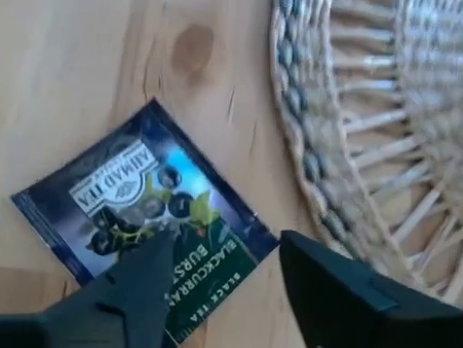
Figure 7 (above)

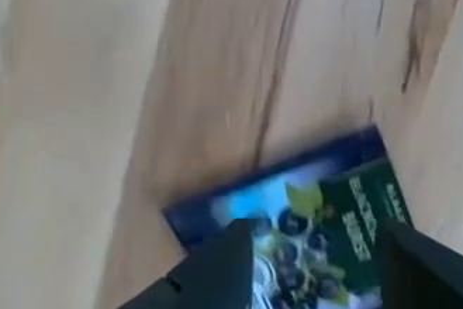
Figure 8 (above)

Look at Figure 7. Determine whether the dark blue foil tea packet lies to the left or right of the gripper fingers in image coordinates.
left
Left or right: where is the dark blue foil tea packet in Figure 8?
right
